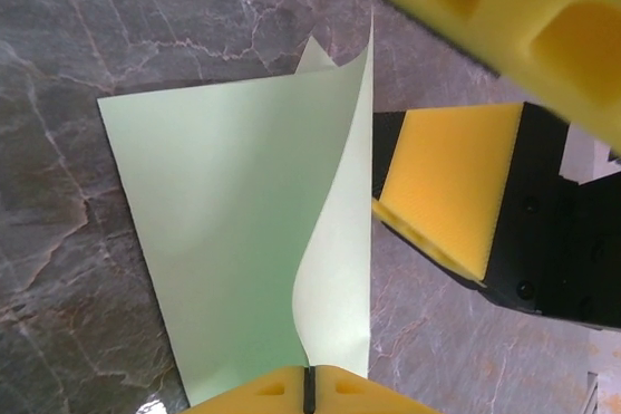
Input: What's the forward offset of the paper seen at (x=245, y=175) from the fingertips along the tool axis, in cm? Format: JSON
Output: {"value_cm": 3.4}
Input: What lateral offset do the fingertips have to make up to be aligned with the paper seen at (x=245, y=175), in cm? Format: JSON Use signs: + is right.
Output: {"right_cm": -1.6}
